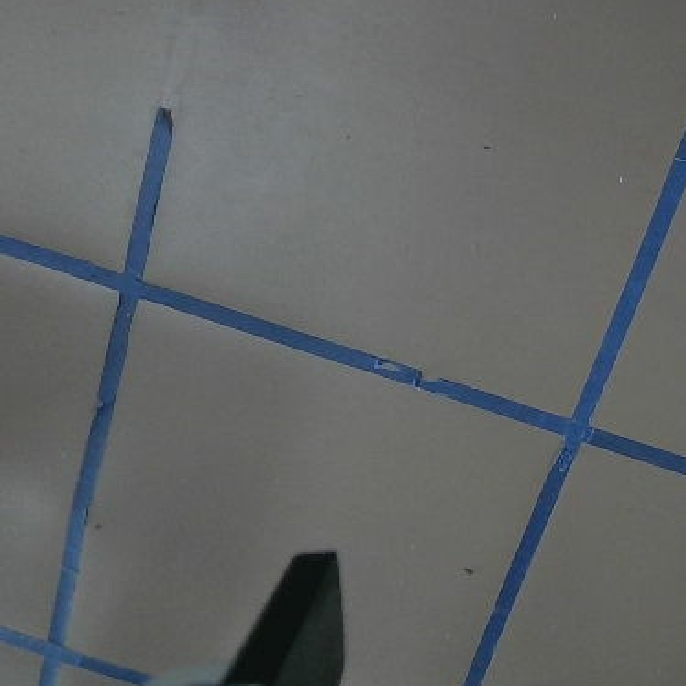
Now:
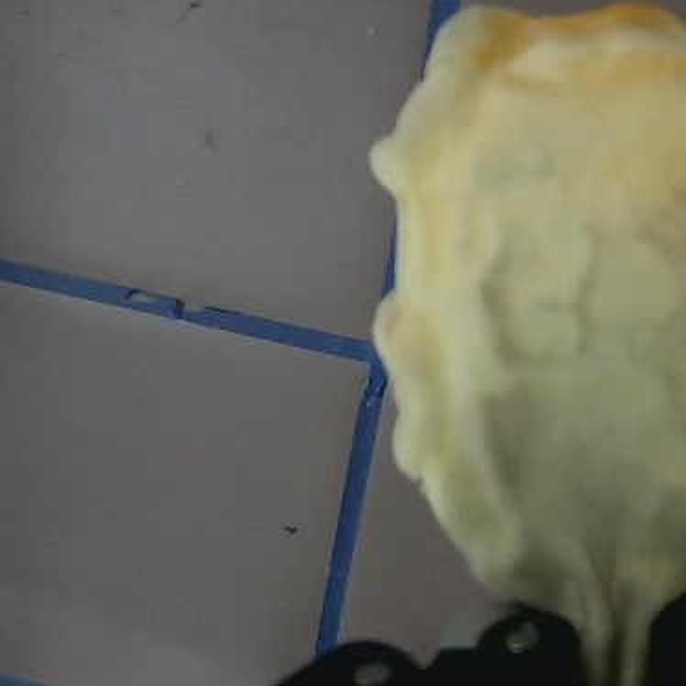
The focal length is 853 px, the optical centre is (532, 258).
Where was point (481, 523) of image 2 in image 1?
moved
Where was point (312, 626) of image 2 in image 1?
[468, 657]
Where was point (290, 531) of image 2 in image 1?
[468, 572]
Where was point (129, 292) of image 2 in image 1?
[380, 361]
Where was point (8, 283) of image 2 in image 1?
[278, 344]
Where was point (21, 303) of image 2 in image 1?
[284, 361]
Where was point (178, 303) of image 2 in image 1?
[419, 374]
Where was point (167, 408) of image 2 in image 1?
[388, 459]
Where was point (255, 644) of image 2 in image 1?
[416, 671]
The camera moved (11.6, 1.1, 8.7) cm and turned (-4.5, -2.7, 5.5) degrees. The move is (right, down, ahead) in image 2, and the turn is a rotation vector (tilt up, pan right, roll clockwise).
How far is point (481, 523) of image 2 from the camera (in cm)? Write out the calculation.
In image 1: it moved, so can't triangulate
Depth by eye: about 12.1 cm
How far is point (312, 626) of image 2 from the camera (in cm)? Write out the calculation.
In image 1: (468, 657)
Lens distortion: small
Without the rotation = (468, 657) rotated by (4.5, 2.7, -5.5) degrees = (544, 580)
Parallax in x = 544 - 312 = 232 px
Pixels from centre = 544 - 532 = 12 px
Depth = (focal length * move right - pixels from centre * move ahead) / parallax = (853 * 11.6 - 12 * 8.7) / 232 = (9894.8 - 104.4) / 232 = 9790.4 / 232 = 42.2 cm
